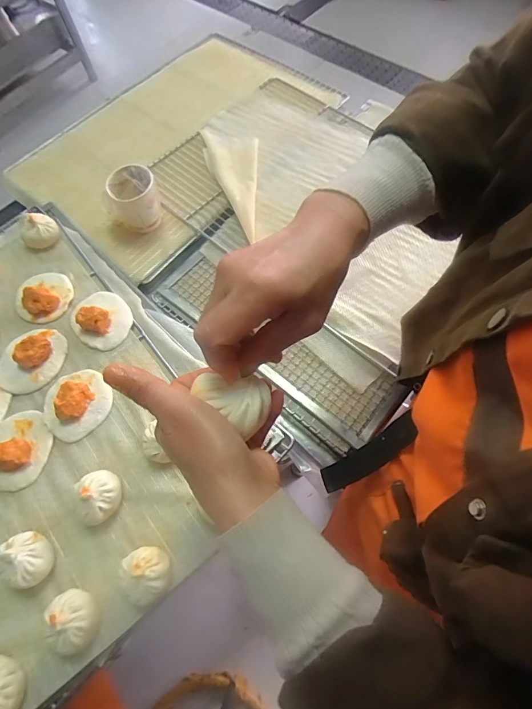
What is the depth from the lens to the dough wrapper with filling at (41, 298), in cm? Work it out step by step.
Edge pixels: (15, 297), (74, 297)
True span across the view ≈ 8.7 cm
Span in pixels = 74 - 15 = 59 px
Focal length ≈ 390 px
Depth = focal length × true span / span in pixels = 390 × 8.7 / 59 = 57.5 cm
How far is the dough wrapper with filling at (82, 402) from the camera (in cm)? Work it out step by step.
Edge pixels: (77, 371), (77, 442)
True span across the view ≈ 9.1 cm
Span in pixels = 442 - 371 = 71 px
Depth = focal length × true span / span in pixels = 390 × 9.1 / 71 = 50.0 cm
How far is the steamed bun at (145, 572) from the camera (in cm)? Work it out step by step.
Edge pixels: (145, 546), (145, 606)
True span across the view ≈ 6.5 cm
Span in pixels = 606 - 546 = 60 px
Depth = focal length × true span / span in pixels = 390 × 6.5 / 60 = 42.2 cm
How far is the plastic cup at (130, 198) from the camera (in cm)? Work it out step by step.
Edge pixels: (134, 164), (134, 231)
True span across the view ≈ 11.1 cm
Span in pixels = 231 - 164 = 67 px
Depth = focal length × true span / span in pixels = 390 × 11.1 / 67 = 64.6 cm
